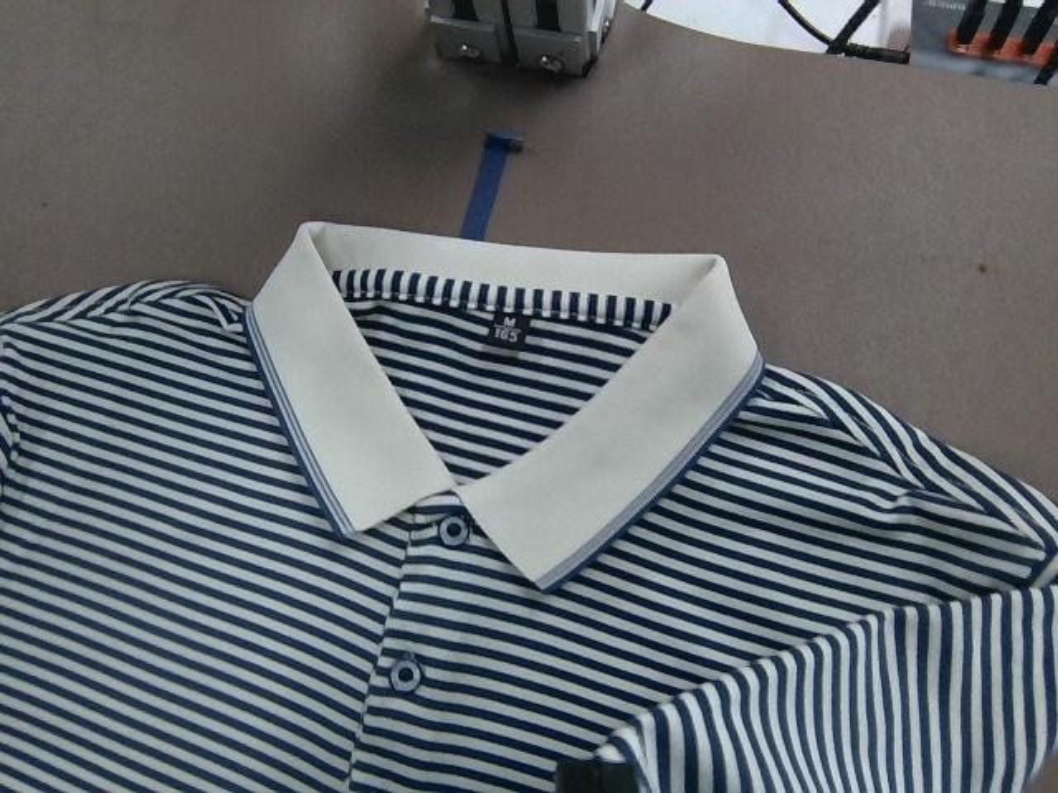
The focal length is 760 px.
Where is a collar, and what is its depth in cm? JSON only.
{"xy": [552, 508], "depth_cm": 26.4}
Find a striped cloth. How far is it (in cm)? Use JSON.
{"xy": [820, 615], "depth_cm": 25.2}
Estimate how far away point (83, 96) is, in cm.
33.3
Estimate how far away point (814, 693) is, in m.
0.240
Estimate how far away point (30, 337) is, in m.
0.303
